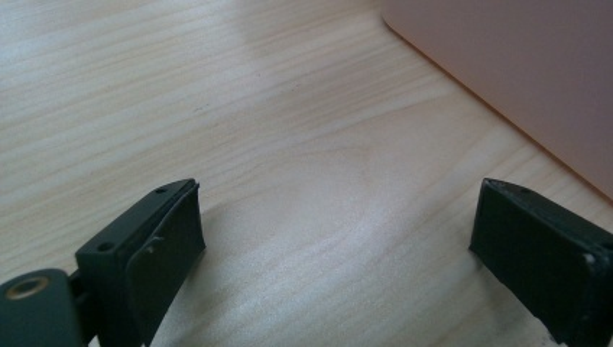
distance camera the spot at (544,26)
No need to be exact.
9 centimeters

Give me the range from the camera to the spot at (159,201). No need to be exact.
7 centimeters

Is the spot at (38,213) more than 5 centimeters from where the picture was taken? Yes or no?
yes

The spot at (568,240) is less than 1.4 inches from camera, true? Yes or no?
no

